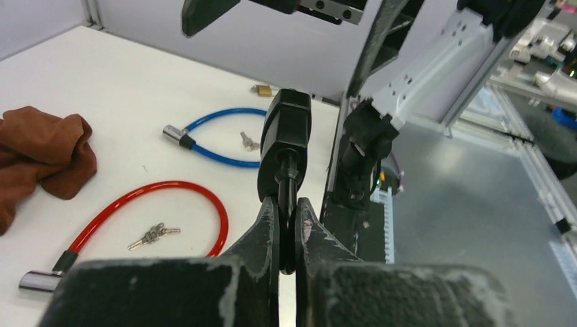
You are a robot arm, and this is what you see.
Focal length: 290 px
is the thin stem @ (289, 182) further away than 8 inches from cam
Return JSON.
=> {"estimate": false}
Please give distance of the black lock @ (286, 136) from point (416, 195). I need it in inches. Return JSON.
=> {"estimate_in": 20.4}
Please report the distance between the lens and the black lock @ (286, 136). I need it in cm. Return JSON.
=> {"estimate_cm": 15.1}
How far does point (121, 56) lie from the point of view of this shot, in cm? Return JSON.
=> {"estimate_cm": 69.7}
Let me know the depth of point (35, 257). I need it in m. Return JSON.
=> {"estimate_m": 0.364}
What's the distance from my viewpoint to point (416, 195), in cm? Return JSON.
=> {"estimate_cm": 59.8}
